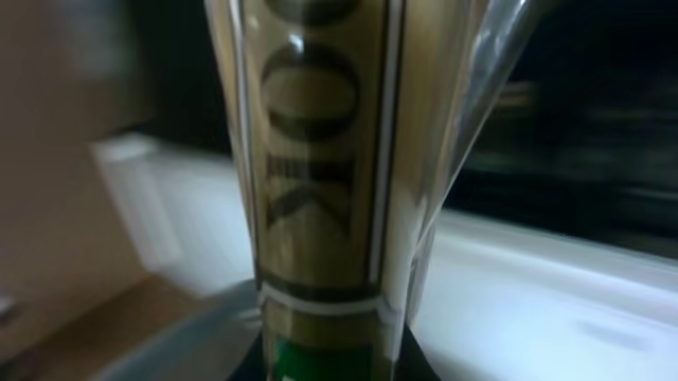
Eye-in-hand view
Input: am i right that point (38,355) is further from camera than point (624,345)
Return JSON.
Output: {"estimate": true}
Input: Report the depth value at point (89,351). Use meters. Return JSON.
Output: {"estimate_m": 0.782}
Input: Looking at this photo, what's the depth of point (150,185)? Use meters. Return JSON.
Output: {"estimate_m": 0.947}
Input: Camera distance of point (228,268)? Use meters. Return JSON.
Output: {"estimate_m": 0.817}
Input: Point (137,75) — depth? Use meters. Return JSON.
Output: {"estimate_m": 0.902}
